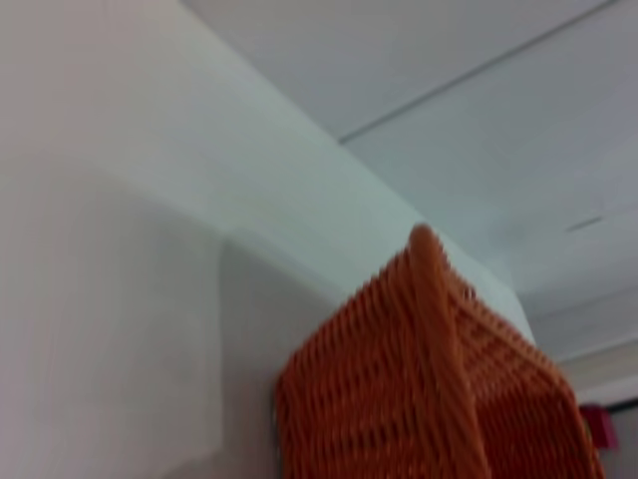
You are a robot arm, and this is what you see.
the spot at pixel 601,323 depth: 1.07 m.
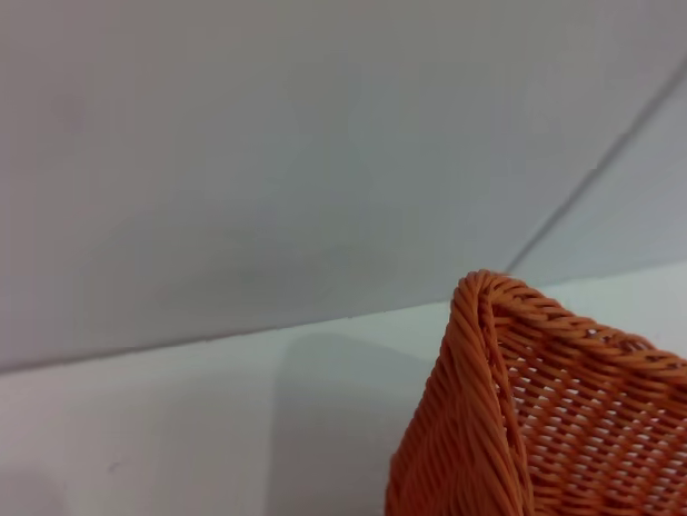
the spot at pixel 247,156 depth: 0.24 m.
